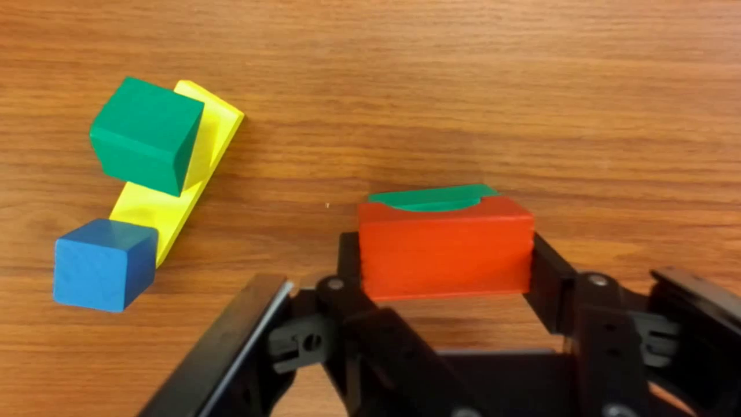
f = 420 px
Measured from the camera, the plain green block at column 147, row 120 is 5.9in away.
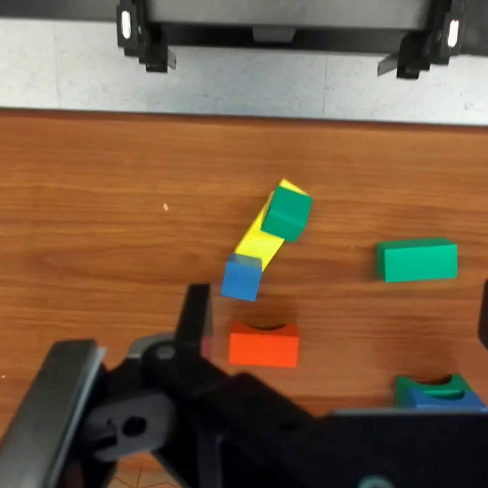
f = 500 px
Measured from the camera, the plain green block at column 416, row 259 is 16.1in away.
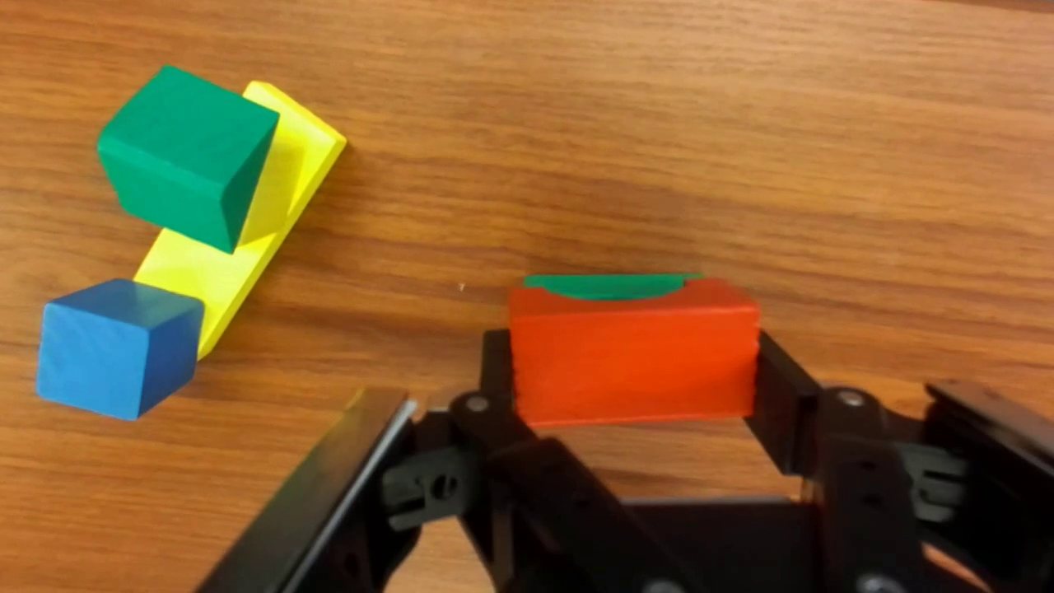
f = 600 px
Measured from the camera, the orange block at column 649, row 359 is 5.8in away.
